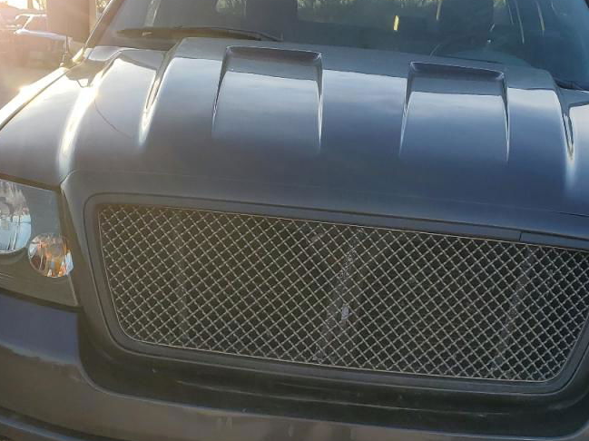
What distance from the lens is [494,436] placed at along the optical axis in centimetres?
173

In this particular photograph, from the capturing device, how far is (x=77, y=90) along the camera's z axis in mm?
2392

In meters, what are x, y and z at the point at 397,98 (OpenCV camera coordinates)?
(0.26, -0.31, 2.27)

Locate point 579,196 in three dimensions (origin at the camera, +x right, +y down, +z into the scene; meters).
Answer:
(0.60, -0.05, 1.88)

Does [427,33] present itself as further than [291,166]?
Yes

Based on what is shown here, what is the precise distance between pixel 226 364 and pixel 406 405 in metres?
0.38

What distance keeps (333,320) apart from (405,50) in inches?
59.6

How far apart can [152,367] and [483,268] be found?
0.72 m

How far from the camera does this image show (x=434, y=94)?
235cm

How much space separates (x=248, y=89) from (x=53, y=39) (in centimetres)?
1920

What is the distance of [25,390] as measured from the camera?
71.2 inches

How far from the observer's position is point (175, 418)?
1.73 m

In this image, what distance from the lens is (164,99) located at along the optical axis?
7.10ft

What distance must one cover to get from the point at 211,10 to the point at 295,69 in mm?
916

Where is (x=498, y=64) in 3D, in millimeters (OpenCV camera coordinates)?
(661, -502, 2917)

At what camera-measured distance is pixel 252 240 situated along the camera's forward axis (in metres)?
1.82

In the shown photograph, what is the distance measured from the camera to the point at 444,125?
2.10m

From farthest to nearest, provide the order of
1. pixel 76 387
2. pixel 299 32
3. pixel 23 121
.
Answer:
pixel 299 32, pixel 23 121, pixel 76 387

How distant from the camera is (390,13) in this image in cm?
326

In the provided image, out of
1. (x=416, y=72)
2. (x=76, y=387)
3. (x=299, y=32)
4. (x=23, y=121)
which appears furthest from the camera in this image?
(x=299, y=32)

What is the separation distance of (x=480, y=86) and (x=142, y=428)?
4.43ft

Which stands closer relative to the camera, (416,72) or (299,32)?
(416,72)

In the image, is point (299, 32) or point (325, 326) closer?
point (325, 326)
